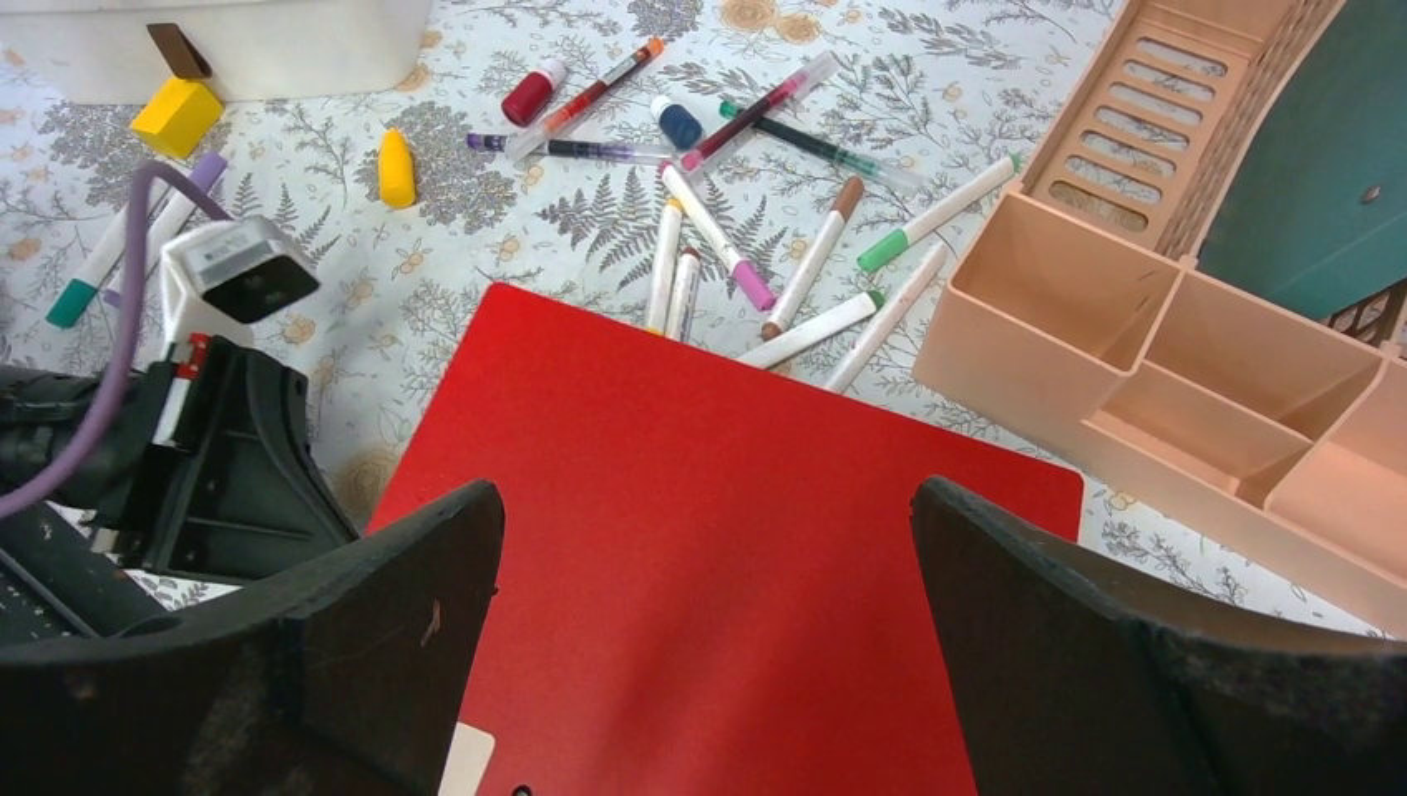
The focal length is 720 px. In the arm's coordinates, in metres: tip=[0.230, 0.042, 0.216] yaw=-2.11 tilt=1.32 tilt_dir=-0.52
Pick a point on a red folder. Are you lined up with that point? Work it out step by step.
Red folder: at (710, 662)
Spot straight below the gripper: (743, 620)
Gap right in the picture ≈ -0.014 m
Gap up in the picture ≈ -0.016 m
Picture right, in the arm's axes = (cos(yaw), sin(yaw)) = (cos(-2.11), sin(-2.11)) = (-0.513, -0.858)
Picture up, in the arm's axes = (-sin(yaw), cos(yaw)) = (0.858, -0.513)
Move = gap right * picture right + gap up * picture up = -0.014 * (-0.513, -0.858) + (-0.016) * (0.858, -0.513) = (-0.007, 0.020) m
New position = tip + move = (0.230, 0.042) + (-0.007, 0.020) = (0.223, 0.062) m
Distance to move = sqrt((-0.007)^2 + 0.020^2) = 0.021 m
Lined up (within 0.02 m)? 0.021 >= 0.02, so no
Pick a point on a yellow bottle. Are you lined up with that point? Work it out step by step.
Yellow bottle: at (397, 166)
Spot straight below the gripper: (743, 620)
Gap right in the picture ≈ -0.218 m
Gap up in the picture ≈ 0.289 m
Picture right, in the arm's axes = (cos(yaw), sin(yaw)) = (cos(-2.11), sin(-2.11)) = (-0.513, -0.858)
Picture up, in the arm's axes = (-sin(yaw), cos(yaw)) = (0.858, -0.513)
Move = gap right * picture right + gap up * picture up = -0.218 * (-0.513, -0.858) + 0.289 * (0.858, -0.513) = (0.360, 0.039) m
New position = tip + move = (0.230, 0.042) + (0.360, 0.039) = (0.590, 0.081) m
Distance to move = sqrt(0.360^2 + 0.039^2) = 0.362 m
Lined up (within 0.02 m)? 0.362 >= 0.02, so no
